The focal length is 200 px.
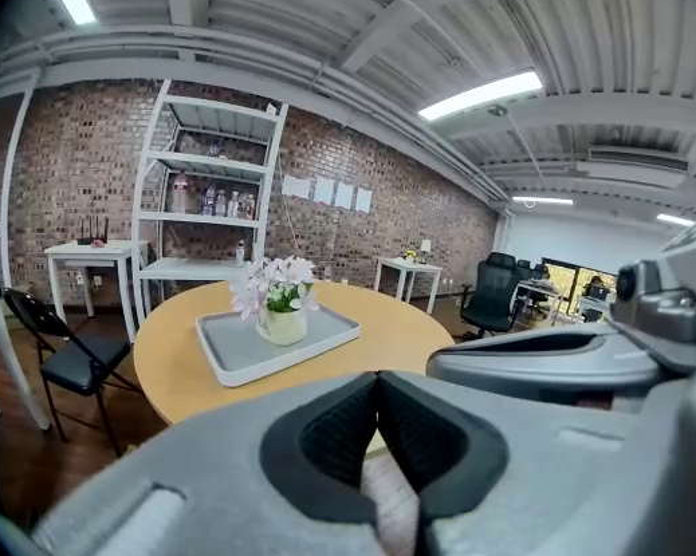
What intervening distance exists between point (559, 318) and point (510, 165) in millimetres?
3521

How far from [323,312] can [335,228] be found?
6.386 feet

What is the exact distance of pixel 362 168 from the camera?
242.8 cm

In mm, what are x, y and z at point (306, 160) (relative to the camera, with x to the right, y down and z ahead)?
(-492, -1313, 2090)

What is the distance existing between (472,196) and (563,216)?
2572mm

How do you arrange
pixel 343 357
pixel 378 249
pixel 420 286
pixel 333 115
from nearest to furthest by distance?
pixel 343 357
pixel 333 115
pixel 378 249
pixel 420 286

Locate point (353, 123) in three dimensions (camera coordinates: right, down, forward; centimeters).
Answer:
(1.3, -193.5, 218.9)

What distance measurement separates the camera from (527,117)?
4.375ft

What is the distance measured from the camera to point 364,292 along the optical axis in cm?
102.2

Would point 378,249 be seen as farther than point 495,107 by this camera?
Yes

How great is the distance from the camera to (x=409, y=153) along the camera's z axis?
2.672 m

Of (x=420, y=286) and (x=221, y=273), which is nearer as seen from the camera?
(x=221, y=273)

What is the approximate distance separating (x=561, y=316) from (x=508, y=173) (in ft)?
11.147

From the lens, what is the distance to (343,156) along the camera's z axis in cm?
227.0

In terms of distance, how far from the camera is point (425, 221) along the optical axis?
125.64 inches

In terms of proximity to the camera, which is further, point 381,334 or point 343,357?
point 381,334

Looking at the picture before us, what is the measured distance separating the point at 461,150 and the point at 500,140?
32.10 inches

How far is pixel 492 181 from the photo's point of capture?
340.0 centimetres

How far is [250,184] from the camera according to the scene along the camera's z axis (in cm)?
190.0

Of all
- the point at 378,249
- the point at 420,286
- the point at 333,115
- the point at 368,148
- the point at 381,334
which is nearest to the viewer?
the point at 381,334

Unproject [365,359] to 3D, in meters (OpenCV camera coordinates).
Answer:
(0.039, 0.198, 0.468)

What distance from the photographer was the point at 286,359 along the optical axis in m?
0.394

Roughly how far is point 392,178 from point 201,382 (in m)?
2.983
